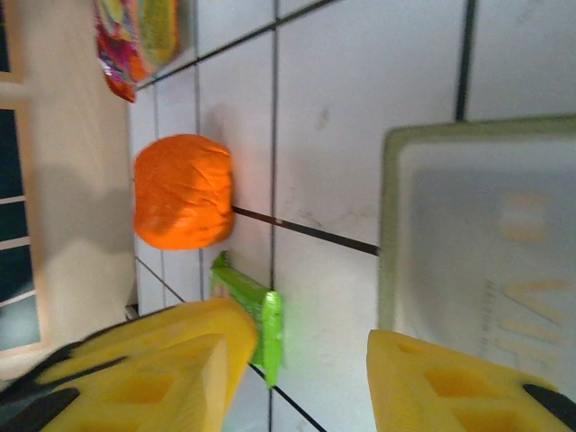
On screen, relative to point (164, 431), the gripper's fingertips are higher.
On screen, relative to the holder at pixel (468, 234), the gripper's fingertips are lower.
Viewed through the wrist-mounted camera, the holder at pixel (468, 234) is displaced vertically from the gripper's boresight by 1.9 cm up.
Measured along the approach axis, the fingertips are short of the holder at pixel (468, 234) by 2.9 cm.
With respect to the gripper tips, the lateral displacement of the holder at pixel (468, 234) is 5.4 cm to the right.
